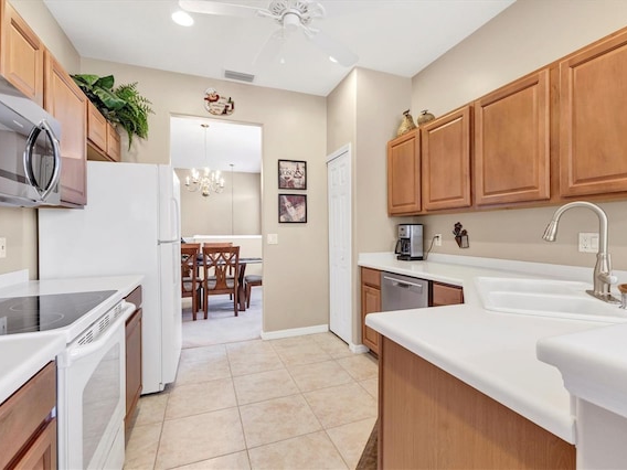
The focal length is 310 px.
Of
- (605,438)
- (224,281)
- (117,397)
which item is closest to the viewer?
(605,438)

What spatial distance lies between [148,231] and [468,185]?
236 cm

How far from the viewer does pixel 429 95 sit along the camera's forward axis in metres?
3.05

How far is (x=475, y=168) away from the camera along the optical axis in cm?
220

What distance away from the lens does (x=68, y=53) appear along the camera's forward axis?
2.67 metres

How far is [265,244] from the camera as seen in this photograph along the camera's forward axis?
3492 millimetres

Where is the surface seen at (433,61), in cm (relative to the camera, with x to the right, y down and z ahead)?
(116, -168, 298)

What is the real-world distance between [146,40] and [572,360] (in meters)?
3.40

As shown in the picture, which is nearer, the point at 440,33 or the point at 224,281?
the point at 440,33

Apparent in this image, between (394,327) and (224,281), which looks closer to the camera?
(394,327)

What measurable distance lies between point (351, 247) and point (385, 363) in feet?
6.89

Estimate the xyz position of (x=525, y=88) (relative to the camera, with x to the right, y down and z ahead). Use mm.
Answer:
(1273, -875, 1822)

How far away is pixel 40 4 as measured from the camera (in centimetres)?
221

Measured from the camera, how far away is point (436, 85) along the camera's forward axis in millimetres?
2966

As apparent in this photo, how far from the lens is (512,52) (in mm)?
2252

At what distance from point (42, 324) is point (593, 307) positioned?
6.76 feet

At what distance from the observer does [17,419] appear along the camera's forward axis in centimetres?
77

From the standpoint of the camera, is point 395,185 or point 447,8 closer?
point 447,8

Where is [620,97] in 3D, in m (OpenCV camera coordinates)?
(1.42, -0.64, 1.40)

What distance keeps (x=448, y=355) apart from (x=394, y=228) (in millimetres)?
2578

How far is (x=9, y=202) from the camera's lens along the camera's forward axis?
1401 millimetres

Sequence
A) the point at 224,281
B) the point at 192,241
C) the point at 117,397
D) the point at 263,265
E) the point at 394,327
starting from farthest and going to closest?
the point at 192,241 > the point at 224,281 > the point at 263,265 > the point at 117,397 > the point at 394,327

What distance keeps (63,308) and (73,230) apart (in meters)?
1.13
